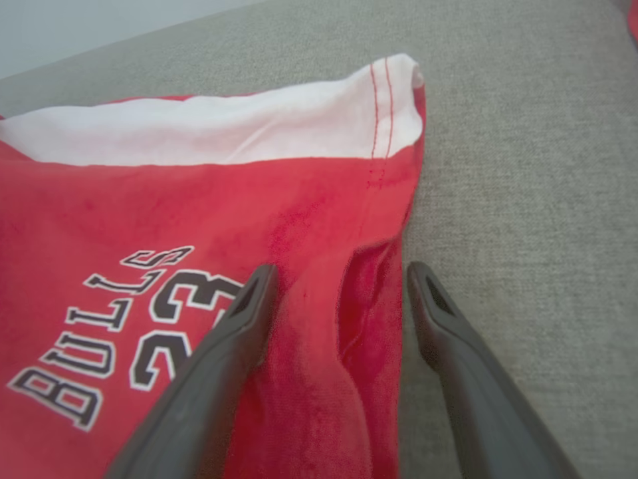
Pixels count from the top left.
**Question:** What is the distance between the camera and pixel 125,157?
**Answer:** about 16.2 cm

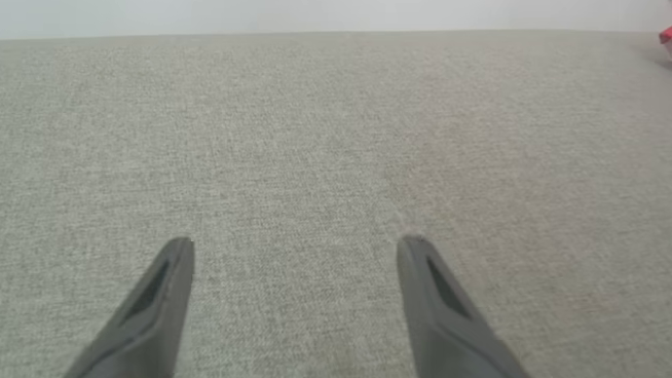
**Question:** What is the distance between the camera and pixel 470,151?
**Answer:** about 23.9 cm

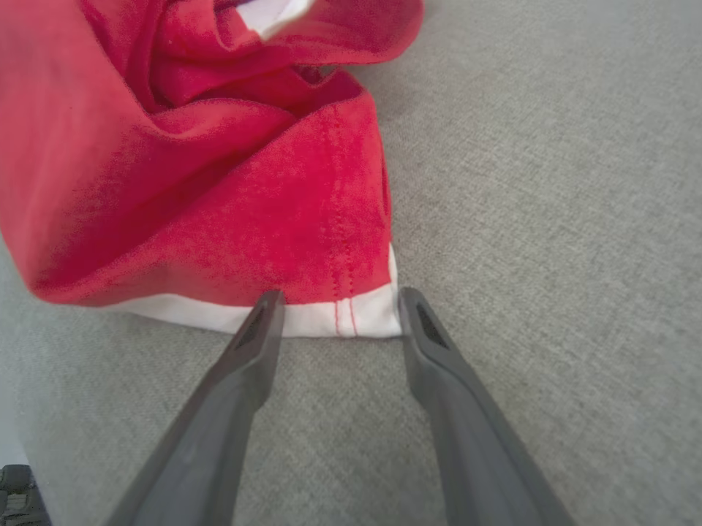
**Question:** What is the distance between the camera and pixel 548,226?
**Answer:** about 10.3 cm

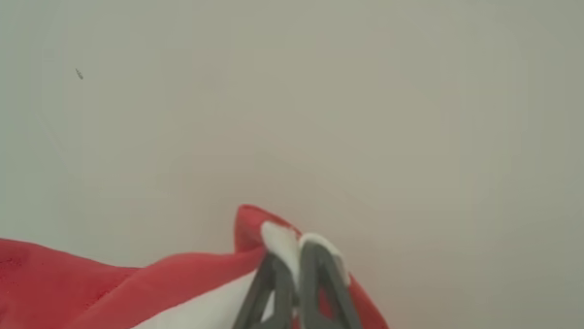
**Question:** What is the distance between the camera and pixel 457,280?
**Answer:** about 31.1 cm

